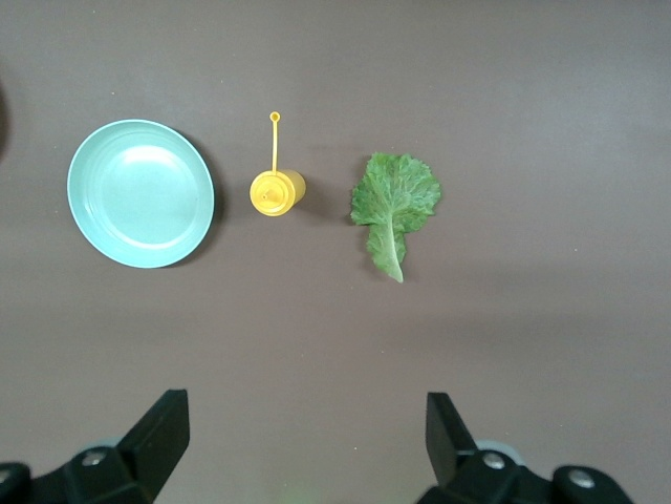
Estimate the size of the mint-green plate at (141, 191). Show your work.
True size: about 19.8 cm
Edge pixels: (86, 139), (194, 247)
Size in the image = sqrt((194 - 86)^2 + (247 - 139)^2) = 153 px
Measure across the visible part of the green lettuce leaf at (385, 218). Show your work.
True size: about 14.0 cm
Edge pixels: (370, 252), (413, 158)
Size in the image = sqrt((413 - 370)^2 + (252 - 158)^2) = 103 px
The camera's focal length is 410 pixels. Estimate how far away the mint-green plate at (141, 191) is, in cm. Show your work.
Depth = focal length * true size / size in the image = 410 * 19.8 / 153 = 53.1 cm
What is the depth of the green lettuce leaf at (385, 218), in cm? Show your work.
Depth = focal length * true size / size in the image = 410 * 14.0 / 103 = 55.7 cm
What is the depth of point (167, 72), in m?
0.535
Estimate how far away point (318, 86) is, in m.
0.537
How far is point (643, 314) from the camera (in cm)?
59.5
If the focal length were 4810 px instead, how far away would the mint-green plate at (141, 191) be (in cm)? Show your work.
Depth = focal length * true size / size in the image = 4810 * 19.8 / 153 = 622.5 cm
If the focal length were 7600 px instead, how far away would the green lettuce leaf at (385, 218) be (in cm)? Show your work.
Depth = focal length * true size / size in the image = 7600 * 14.0 / 103 = 1033.0 cm
